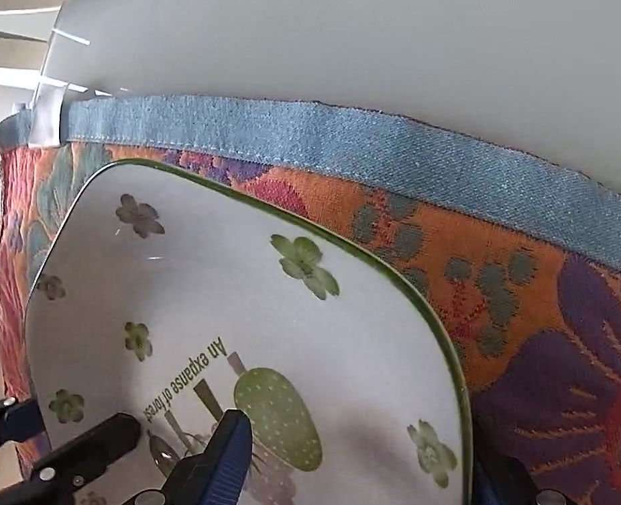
Operator: Is it more than 170 mm from the camera to point <478, 395>?
Robot: no
Operator: Which is the more faraway one, point <491, 408> or point <19, 259>?
Robot: point <19, 259>
Operator: Which has the lower depth value, point <487, 475> or point <357, 450>?
Robot: point <487, 475>
Operator: What's the 3D distance point <478, 395> to point <357, 450>?
Robot: around 38 mm
Operator: In this picture, how far from the camera is point <371, 192>?
Robot: around 107 mm
